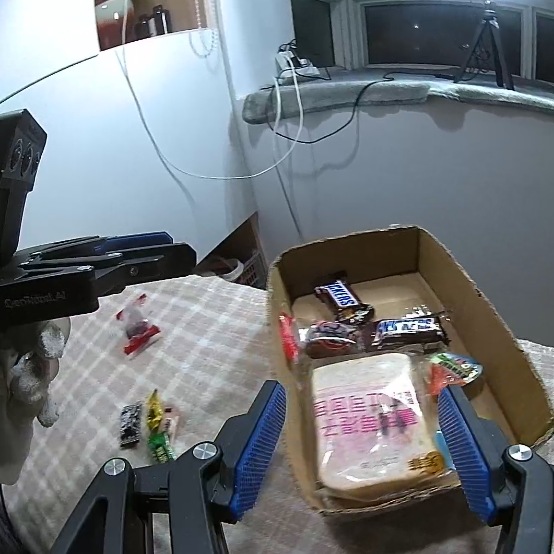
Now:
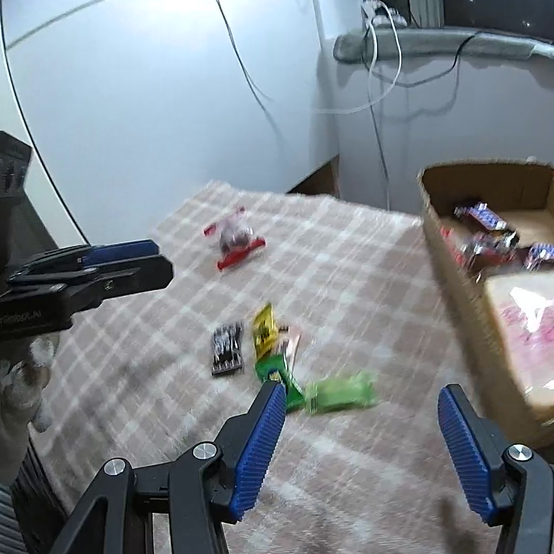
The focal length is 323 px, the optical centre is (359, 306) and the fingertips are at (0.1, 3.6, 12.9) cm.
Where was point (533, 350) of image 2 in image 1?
[343, 440]
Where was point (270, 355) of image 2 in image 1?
[157, 432]
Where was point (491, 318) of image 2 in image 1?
[305, 411]
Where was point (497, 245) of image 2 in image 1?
[338, 327]
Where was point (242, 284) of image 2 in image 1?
[142, 368]
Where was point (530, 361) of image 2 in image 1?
[337, 451]
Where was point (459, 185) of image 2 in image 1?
[319, 262]
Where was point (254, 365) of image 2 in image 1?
[148, 440]
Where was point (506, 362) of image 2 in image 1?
[311, 454]
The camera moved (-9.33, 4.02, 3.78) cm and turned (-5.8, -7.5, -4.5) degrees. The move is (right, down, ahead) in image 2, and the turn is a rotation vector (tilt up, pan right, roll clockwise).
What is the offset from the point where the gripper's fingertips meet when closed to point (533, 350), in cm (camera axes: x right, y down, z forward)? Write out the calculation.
In image 1: (343, 440)
Lens distortion: too large to triangulate
Depth ≈ 15.9 cm
Right of the camera ≈ 9.7 cm
Down from the camera ≈ 2.4 cm
Offset = (right, down, depth) − fingertips = (9.7, 2.4, 15.9) − (0.1, 3.6, 12.9) = (9.6, -1.2, 3.0) cm
Would the fingertips close on that exact spot? no
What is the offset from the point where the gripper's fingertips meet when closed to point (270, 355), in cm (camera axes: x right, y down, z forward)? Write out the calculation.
In image 1: (157, 432)
Lens distortion: too large to triangulate
Depth ≈ 22.9 cm
Right of the camera ≈ -6.5 cm
Down from the camera ≈ 3.6 cm
Offset = (right, down, depth) − fingertips = (-6.5, 3.6, 22.9) − (0.1, 3.6, 12.9) = (-6.6, 0.0, 10.0) cm
Would the fingertips close on that exact spot? no
